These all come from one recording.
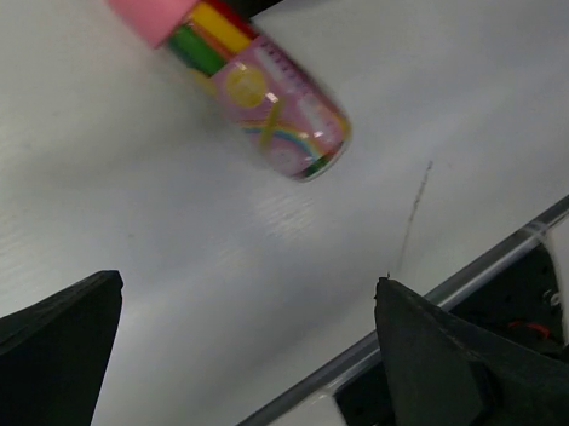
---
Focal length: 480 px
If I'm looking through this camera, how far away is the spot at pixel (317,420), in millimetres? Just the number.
305
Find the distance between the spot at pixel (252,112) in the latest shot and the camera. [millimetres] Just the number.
221
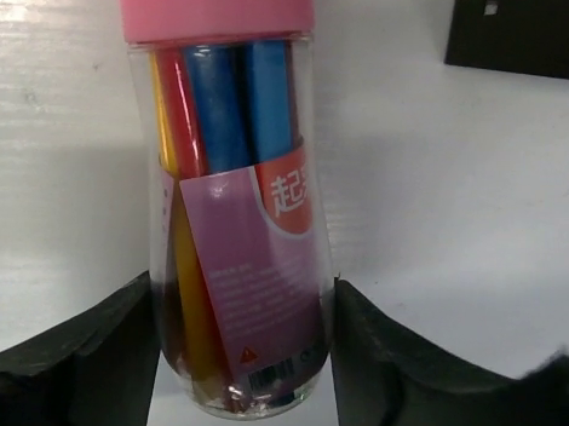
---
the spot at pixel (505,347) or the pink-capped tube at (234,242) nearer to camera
pink-capped tube at (234,242)
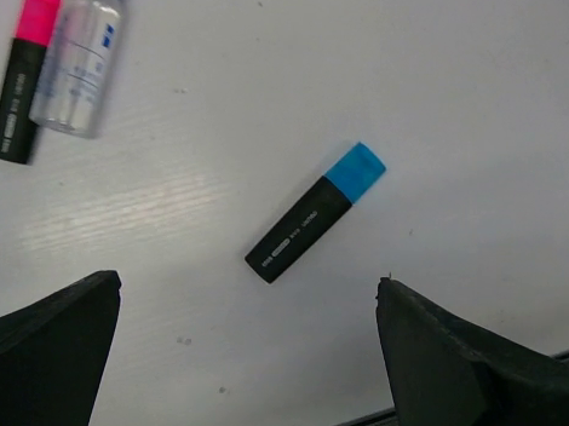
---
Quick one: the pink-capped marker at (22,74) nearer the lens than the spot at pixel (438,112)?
yep
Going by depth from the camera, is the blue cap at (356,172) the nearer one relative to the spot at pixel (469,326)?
nope
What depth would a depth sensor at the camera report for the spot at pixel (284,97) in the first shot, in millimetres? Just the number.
220
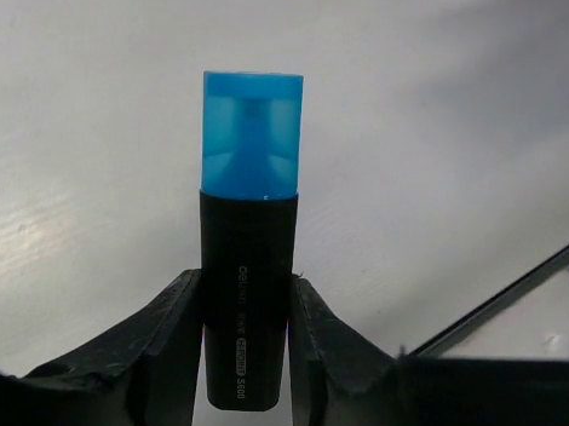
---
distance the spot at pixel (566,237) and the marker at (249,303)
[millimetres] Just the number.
317
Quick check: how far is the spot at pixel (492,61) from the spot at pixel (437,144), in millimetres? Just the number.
82
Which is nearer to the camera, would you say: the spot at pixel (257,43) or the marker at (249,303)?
marker at (249,303)
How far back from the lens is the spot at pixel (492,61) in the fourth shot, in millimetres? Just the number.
351
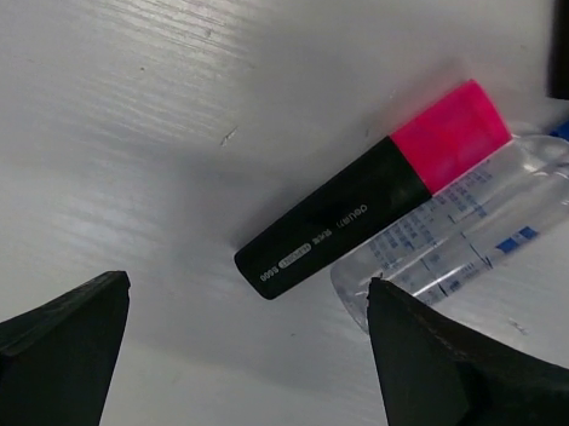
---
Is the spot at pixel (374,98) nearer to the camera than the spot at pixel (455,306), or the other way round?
spot at pixel (374,98)
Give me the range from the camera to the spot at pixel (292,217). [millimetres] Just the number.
173
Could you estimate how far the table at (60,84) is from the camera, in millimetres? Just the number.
166
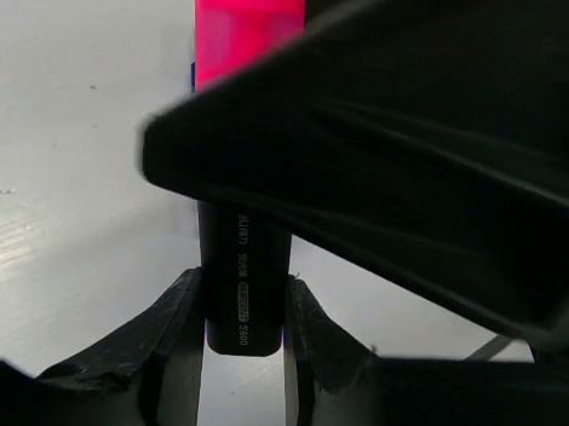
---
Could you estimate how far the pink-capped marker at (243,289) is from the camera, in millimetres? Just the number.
135
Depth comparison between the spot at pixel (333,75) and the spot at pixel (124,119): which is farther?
spot at pixel (124,119)
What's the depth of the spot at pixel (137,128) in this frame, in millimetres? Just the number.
281
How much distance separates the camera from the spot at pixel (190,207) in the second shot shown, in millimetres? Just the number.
104
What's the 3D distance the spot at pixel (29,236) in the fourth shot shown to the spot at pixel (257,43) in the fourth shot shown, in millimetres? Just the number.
165
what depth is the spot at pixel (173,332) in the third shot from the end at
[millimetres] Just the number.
95
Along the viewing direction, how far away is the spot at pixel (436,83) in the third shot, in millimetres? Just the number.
324
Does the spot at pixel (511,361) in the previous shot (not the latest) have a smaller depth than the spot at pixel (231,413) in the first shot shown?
yep
